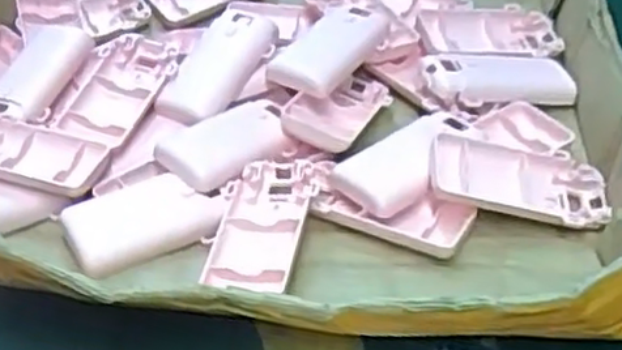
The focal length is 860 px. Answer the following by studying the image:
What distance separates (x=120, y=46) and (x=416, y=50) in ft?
0.65

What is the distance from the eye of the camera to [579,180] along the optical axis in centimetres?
49.3

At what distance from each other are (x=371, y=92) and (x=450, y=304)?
0.735 ft

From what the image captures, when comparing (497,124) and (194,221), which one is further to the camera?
(497,124)

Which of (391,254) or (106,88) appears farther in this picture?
(106,88)

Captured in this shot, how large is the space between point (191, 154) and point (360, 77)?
6.00 inches

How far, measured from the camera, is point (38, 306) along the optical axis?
0.44 m

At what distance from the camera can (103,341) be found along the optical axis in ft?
1.40

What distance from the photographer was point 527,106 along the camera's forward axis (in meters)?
0.55

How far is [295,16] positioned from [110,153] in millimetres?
200

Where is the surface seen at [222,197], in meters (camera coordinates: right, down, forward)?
(-0.049, 0.013, 0.471)

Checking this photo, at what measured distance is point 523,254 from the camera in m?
0.46

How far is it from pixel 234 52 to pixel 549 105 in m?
0.20

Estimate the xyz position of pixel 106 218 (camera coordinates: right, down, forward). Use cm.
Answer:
(-11.0, 2.4, 45.3)

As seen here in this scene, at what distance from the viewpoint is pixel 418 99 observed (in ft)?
1.81

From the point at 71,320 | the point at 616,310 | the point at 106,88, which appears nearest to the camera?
the point at 616,310

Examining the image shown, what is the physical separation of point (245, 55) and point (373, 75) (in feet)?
0.29

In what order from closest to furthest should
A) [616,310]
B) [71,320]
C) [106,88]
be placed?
[616,310], [71,320], [106,88]

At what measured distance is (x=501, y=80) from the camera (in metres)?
0.55

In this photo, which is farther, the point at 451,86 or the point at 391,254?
the point at 451,86

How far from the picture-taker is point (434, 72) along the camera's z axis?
0.55 m

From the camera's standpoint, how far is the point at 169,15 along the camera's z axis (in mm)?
639

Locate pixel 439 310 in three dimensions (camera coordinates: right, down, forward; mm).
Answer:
(54, 57, 378)
